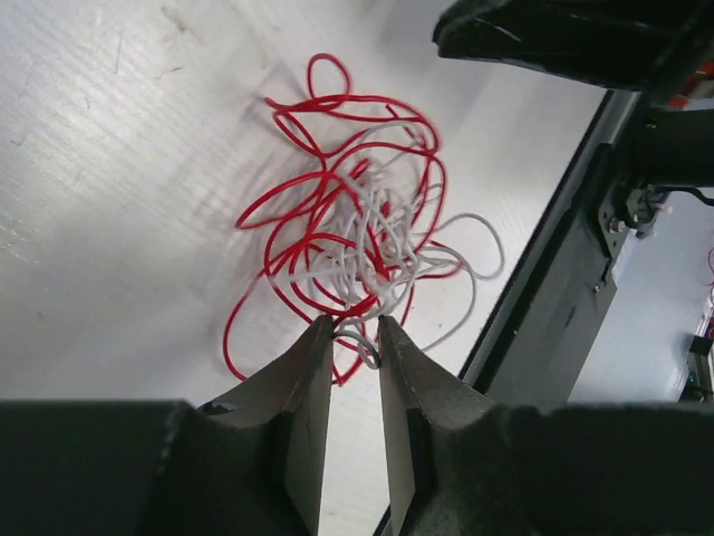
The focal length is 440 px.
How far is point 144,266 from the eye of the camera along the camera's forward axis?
0.467 ft

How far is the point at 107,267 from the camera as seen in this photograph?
13.5cm

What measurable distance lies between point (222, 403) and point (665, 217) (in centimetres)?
55.5

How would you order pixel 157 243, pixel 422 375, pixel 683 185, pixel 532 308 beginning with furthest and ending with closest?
pixel 683 185, pixel 532 308, pixel 157 243, pixel 422 375

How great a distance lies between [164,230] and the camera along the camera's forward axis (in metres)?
0.14

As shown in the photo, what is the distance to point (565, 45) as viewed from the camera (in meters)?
0.15

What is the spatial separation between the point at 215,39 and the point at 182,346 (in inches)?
4.11

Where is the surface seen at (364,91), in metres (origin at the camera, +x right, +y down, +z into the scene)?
(0.004, -0.079, 0.187)

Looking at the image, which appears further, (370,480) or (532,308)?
(532,308)

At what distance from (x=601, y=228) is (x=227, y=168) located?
0.32 m

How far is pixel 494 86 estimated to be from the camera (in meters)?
0.24

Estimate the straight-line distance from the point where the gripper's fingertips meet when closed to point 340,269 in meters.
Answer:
0.04

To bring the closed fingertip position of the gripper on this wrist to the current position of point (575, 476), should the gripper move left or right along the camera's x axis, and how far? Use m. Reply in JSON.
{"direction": "right", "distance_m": 0.017}

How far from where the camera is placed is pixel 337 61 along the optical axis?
175 mm

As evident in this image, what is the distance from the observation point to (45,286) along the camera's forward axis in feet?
0.41

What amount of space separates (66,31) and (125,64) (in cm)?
1.5

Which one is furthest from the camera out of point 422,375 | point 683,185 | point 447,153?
point 683,185

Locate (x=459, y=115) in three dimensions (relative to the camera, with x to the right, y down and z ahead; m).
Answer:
(0.055, -0.084, 0.230)

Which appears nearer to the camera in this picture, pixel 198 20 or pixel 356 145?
pixel 198 20

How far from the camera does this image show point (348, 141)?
0.611ft

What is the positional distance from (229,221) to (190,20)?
0.212ft

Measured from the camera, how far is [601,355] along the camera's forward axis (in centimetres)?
43.4

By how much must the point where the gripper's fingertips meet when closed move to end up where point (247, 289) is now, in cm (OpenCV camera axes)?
(-4.0, -1.2, 1.9)

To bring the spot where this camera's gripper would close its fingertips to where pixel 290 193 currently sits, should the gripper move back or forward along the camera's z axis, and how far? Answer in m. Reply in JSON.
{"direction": "forward", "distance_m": 0.024}

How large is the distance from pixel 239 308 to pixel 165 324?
0.03 metres

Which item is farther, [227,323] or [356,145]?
[356,145]

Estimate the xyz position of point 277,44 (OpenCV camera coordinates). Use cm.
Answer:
(-2.8, -8.3, 15.8)
